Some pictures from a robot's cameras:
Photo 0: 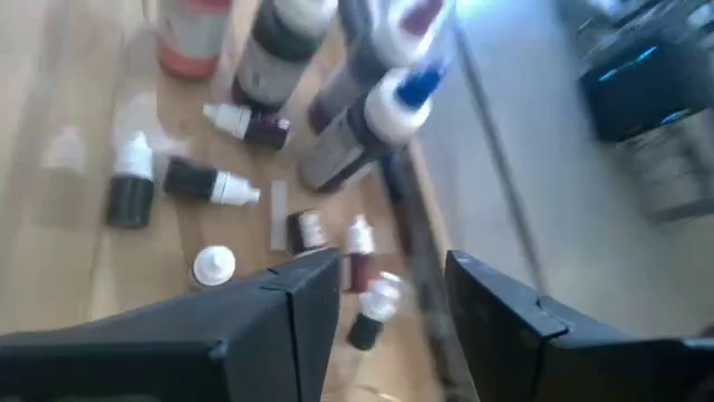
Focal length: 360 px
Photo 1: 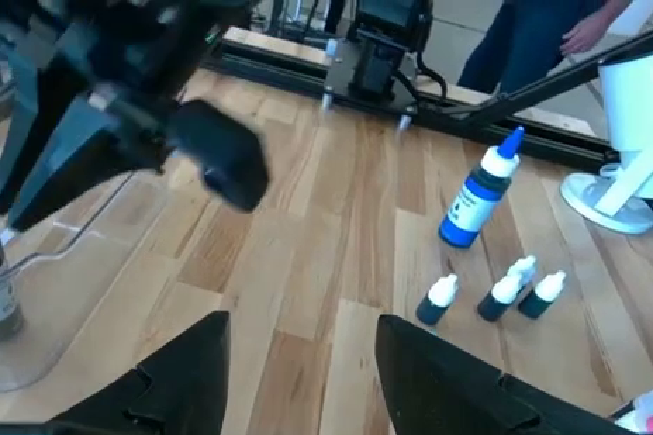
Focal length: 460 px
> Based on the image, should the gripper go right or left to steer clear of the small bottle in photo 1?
left
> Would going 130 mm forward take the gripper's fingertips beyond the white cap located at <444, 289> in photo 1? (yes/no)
no
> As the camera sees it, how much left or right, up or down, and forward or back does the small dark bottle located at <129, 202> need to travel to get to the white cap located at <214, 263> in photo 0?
right by 43 mm, down by 30 mm and back by 1 mm
